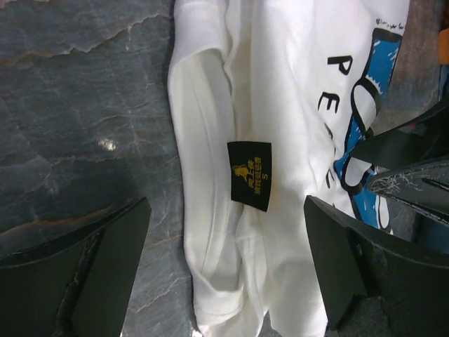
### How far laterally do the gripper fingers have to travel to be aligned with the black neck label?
About 0.6 inches right, I think.

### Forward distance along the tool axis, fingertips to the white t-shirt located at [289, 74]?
Estimated 1.9 inches.

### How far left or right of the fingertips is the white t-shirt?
Approximately 1.3 inches right.

